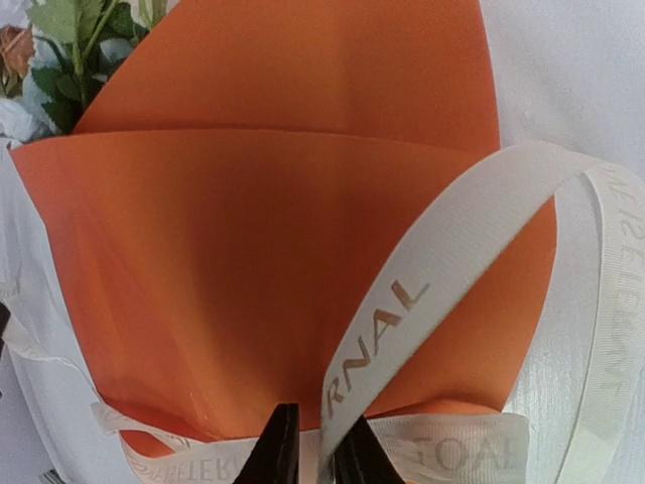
The camera is separated from the spot at (325, 320) by 121 mm.
The camera is separated from the spot at (271, 451) by 69 mm.
The camera is separated from the spot at (234, 381) by 125 mm.
The camera is separated from the spot at (154, 96) by 120 mm.
The camera is separated from the spot at (547, 229) by 99 mm.
